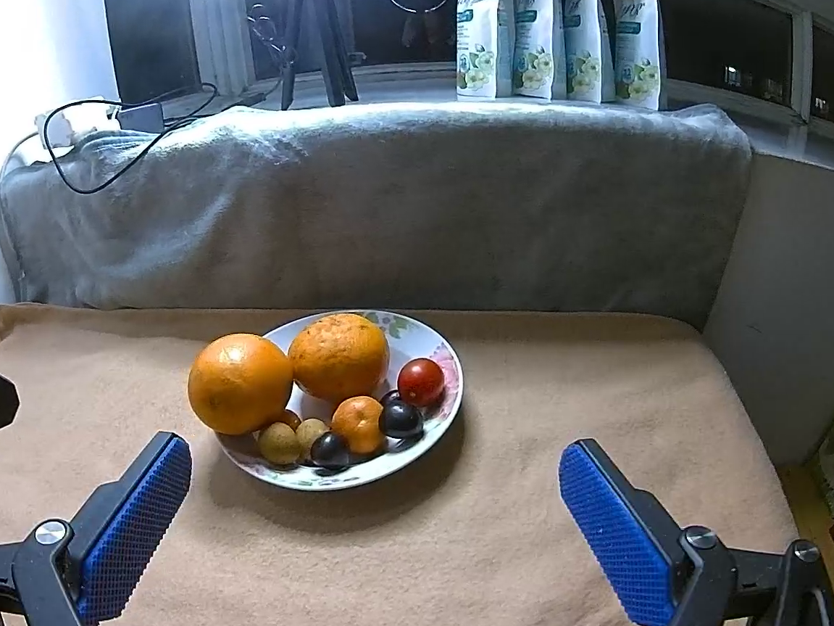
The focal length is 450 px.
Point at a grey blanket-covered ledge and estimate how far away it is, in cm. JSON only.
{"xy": [369, 203], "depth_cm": 34.6}
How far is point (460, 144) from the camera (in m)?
0.312
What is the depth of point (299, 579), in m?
0.211
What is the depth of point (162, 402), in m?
0.346
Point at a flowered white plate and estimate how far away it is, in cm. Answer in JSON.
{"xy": [435, 428], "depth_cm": 26.5}
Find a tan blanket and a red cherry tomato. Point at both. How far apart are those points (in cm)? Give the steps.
Tan blanket: at (369, 580), depth ≈ 20.9 cm
Red cherry tomato: at (422, 382), depth ≈ 28.2 cm
Offset in the image plane ≈ 10.4 cm
Depth offset = 28.2 − 20.9 = 7.3 cm
Straight-line distance = √(offset in the image plane² + depth offset²) = √(10.4² + 7.3²) = 12.7 cm
